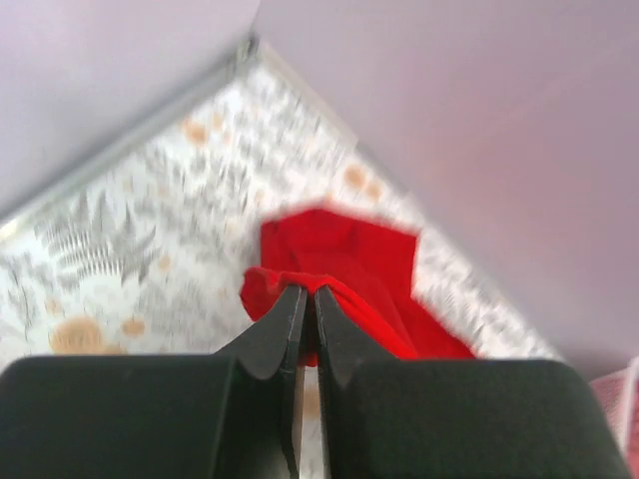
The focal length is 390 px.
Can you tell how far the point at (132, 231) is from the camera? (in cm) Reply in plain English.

The point at (132, 231) has a depth from the camera of 46.9 cm.

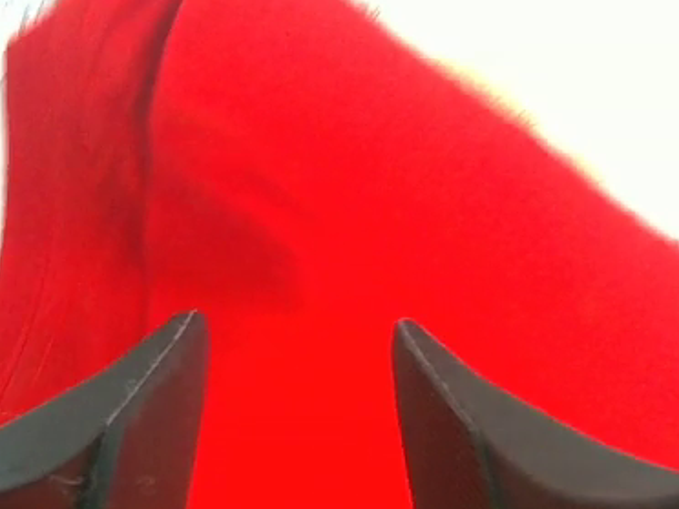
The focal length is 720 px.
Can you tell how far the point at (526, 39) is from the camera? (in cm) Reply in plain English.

The point at (526, 39) has a depth from the camera of 20.8 cm.

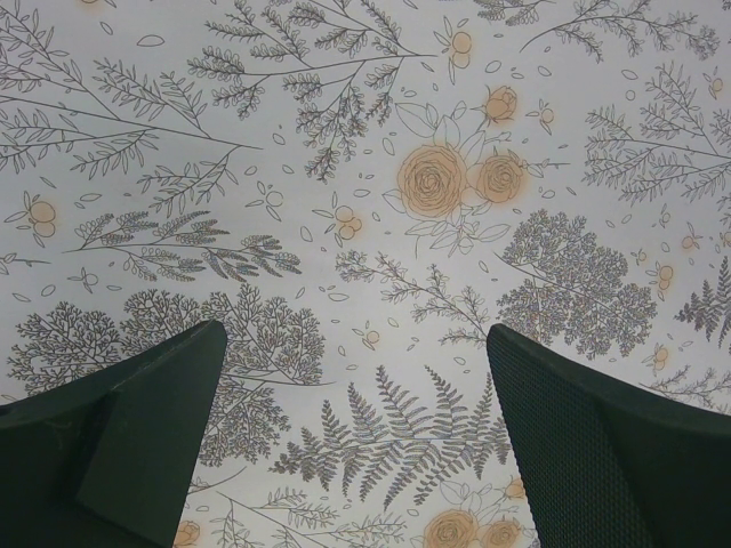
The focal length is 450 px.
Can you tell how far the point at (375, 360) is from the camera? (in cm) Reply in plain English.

The point at (375, 360) has a depth from the camera of 26.0 cm.

